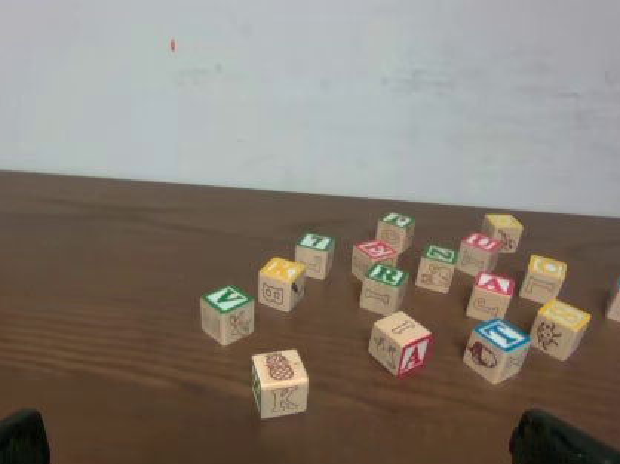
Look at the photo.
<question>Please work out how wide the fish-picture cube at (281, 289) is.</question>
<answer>Measured across, the fish-picture cube at (281, 289) comes to 3.7 centimeters.</answer>
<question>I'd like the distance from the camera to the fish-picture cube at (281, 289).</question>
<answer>The range from the camera to the fish-picture cube at (281, 289) is 39.1 centimeters.</answer>
